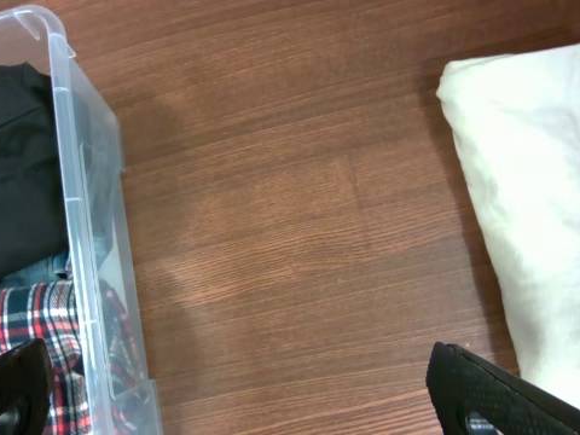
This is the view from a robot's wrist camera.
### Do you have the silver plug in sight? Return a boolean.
false

### Find the folded cream garment. Give the pixel, then the depth in cm.
<567, 206>, 34.0 cm

### Check: pixel <504, 161> nearer than 20 cm to camera? Return a boolean.
false

### Depth estimate for pixel <372, 233>, please.
37.5 cm

